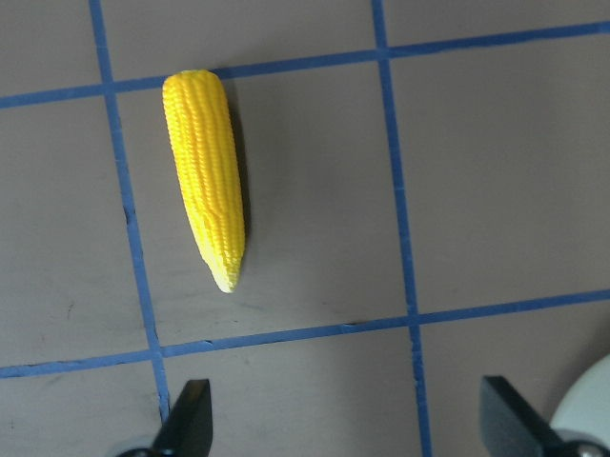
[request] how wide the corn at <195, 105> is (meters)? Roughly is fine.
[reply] 0.05 meters.
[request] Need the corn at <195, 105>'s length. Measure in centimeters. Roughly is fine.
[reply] 18 centimeters.
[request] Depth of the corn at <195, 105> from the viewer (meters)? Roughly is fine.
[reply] 0.35 meters.
